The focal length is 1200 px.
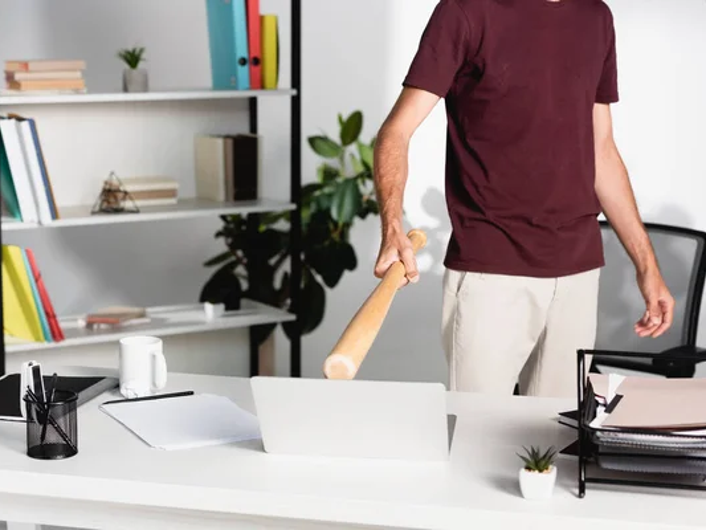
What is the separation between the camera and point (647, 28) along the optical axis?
512 centimetres

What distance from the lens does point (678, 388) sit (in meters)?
1.92

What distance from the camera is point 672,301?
261 centimetres

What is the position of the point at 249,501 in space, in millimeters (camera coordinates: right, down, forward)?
(-150, 344, 1742)

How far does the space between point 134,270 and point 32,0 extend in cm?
123

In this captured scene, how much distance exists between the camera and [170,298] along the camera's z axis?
536 cm

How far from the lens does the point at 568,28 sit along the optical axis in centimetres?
255

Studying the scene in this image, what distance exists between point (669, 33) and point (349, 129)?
1496 mm

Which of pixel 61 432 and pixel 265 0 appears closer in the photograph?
pixel 61 432

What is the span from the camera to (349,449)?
6.05 ft

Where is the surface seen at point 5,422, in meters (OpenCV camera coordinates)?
(-0.61, 0.28, 2.10)

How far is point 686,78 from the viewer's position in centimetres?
511

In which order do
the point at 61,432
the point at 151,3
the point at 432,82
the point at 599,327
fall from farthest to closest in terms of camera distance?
1. the point at 151,3
2. the point at 599,327
3. the point at 432,82
4. the point at 61,432

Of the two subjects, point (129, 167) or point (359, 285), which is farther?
point (359, 285)

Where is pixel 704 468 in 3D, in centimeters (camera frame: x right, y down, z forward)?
(51, 29, 173)

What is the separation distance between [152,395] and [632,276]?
1909 mm

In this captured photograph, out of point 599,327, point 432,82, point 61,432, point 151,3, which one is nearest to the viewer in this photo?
point 61,432

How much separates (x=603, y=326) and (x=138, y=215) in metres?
1.55

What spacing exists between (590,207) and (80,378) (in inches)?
44.5

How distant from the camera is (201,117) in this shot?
172 inches

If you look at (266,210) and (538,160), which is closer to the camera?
(538,160)

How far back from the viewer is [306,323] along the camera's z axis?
15.0 ft

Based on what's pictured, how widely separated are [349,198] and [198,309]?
0.70 meters
